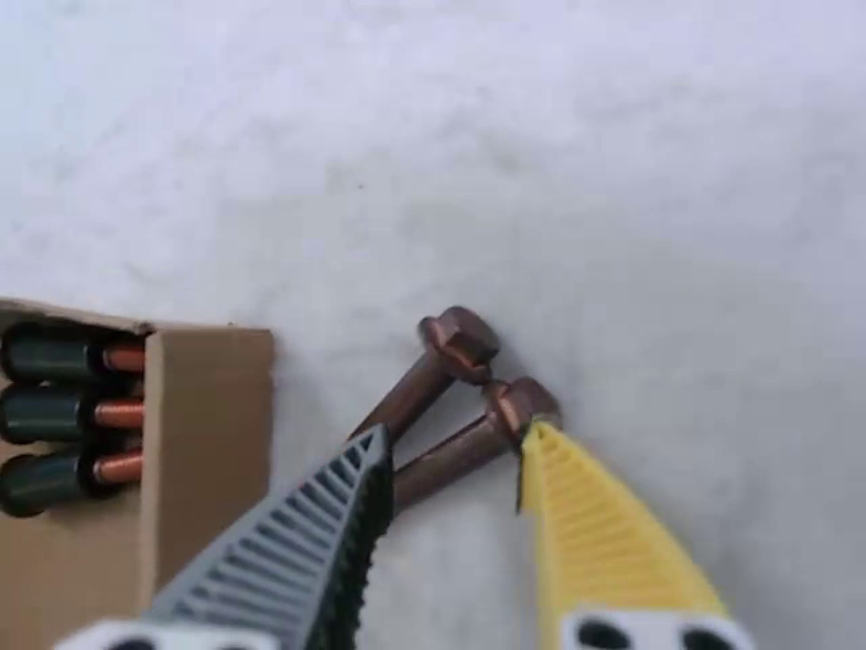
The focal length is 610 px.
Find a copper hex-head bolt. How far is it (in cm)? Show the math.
Position in the image: (462, 344)
Edges: (404, 434), (477, 315)
Apparent size = √((477 − 404)² + (434 − 315)²) = 140 px
True size ≈ 3.5 cm
Distance from the camera = focal length × true size / apparent size = 610 × 3.5 / 140 = 15.2 cm
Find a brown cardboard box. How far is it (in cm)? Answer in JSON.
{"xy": [83, 562], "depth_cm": 21.5}
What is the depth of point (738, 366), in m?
0.13
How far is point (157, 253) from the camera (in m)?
0.20
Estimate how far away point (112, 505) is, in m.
0.21
